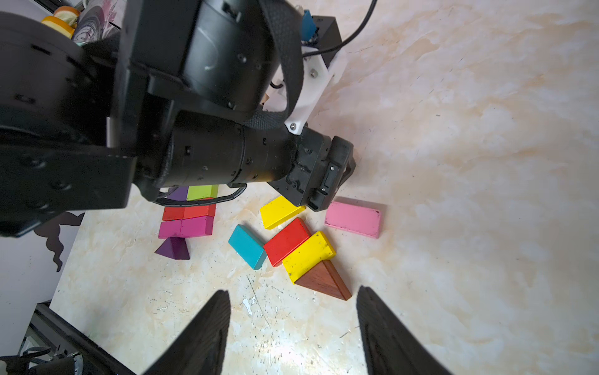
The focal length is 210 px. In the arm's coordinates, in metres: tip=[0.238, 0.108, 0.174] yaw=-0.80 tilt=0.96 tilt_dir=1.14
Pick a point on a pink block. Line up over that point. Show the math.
Pink block: pixel (350, 217)
Going straight down, the gripper lands at: (361, 287)
Gap right in the image ≈ -0.001 m
Gap up in the image ≈ 0.069 m
Image right, in the arm's axes = (cos(yaw), sin(yaw)) = (cos(-0.80), sin(-0.80)) = (0.697, -0.717)
Image up, in the arm's axes = (-sin(yaw), cos(yaw)) = (0.717, 0.697)
Move = gap right · image right + gap up · image up = -0.001 · (0.697, -0.717) + 0.069 · (0.717, 0.697) = (0.049, 0.049) m
Target = tip + move = (0.238, 0.108) + (0.049, 0.049) = (0.287, 0.157) m
Length of the move = √(0.049² + 0.049²) = 0.069 m
Lined up to begin with (within 0.02 m)? 0.069 ≥ 0.02, so no
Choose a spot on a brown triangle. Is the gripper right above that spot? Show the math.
Brown triangle: pixel (321, 279)
Going straight down, the gripper lands at: (361, 287)
Gap right in the image ≈ -0.035 m
Gap up in the image ≈ 0.008 m
Image right, in the arm's axes = (cos(yaw), sin(yaw)) = (cos(-0.80), sin(-0.80)) = (0.697, -0.717)
Image up, in the arm's axes = (-sin(yaw), cos(yaw)) = (0.717, 0.697)
Move = gap right · image right + gap up · image up = -0.035 · (0.697, -0.717) + 0.008 · (0.717, 0.697) = (-0.019, 0.031) m
Target = tip + move = (0.238, 0.108) + (-0.019, 0.031) = (0.219, 0.139) m
Length of the move = √((-0.019)² + 0.031²) = 0.036 m
Lined up (within 0.02 m)? 0.036 ≥ 0.02, so no
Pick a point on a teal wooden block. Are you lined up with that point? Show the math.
Teal wooden block: pixel (246, 244)
Going straight down, the gripper lands at: (361, 287)
Gap right in the image ≈ -0.149 m
Gap up in the image ≈ 0.048 m
Image right, in the arm's axes = (cos(yaw), sin(yaw)) = (cos(-0.80), sin(-0.80)) = (0.697, -0.717)
Image up, in the arm's axes = (-sin(yaw), cos(yaw)) = (0.717, 0.697)
Move = gap right · image right + gap up · image up = -0.149 · (0.697, -0.717) + 0.048 · (0.717, 0.697) = (-0.069, 0.140) m
Target = tip + move = (0.238, 0.108) + (-0.069, 0.140) = (0.169, 0.248) m
Length of the move = √((-0.069)² + 0.140²) = 0.156 m
Lined up (within 0.02 m)? 0.156 ≥ 0.02, so no
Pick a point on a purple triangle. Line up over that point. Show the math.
Purple triangle: pixel (173, 247)
Going straight down, the gripper lands at: (361, 287)
Gap right in the image ≈ -0.288 m
Gap up in the image ≈ 0.048 m
Image right, in the arm's axes = (cos(yaw), sin(yaw)) = (cos(-0.80), sin(-0.80)) = (0.697, -0.717)
Image up, in the arm's axes = (-sin(yaw), cos(yaw)) = (0.717, 0.697)
Move = gap right · image right + gap up · image up = -0.288 · (0.697, -0.717) + 0.048 · (0.717, 0.697) = (-0.166, 0.240) m
Target = tip + move = (0.238, 0.108) + (-0.166, 0.240) = (0.072, 0.348) m
Length of the move = √((-0.166)² + 0.240²) = 0.292 m
Lined up to begin with (within 0.02 m)? 0.292 ≥ 0.02, so no
